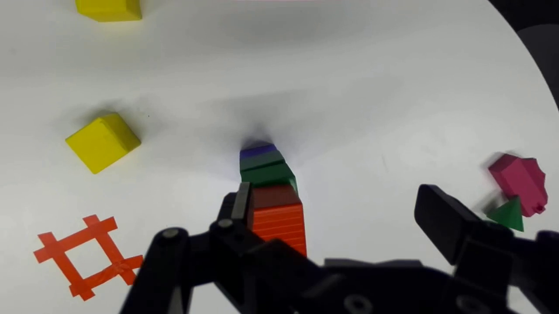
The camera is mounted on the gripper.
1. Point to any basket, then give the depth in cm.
I can't find the basket in this picture.
2. Measure how far the spot at column 169, row 150 and the spot at column 152, row 85 are from each other.
They're about 8.6 cm apart.
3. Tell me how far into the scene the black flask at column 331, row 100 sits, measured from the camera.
I can't see the black flask here.
4. The red cube at column 281, row 218 and the spot at column 21, row 158: which one is nearer to the camera?
Closer: the red cube at column 281, row 218
